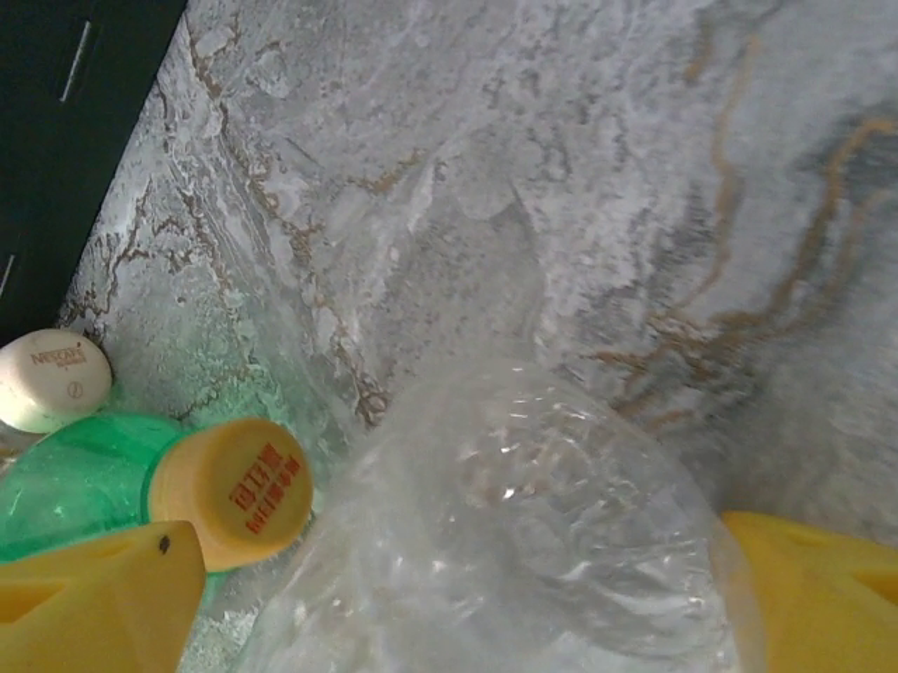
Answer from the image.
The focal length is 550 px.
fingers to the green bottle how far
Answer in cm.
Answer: 8.4 centimetres
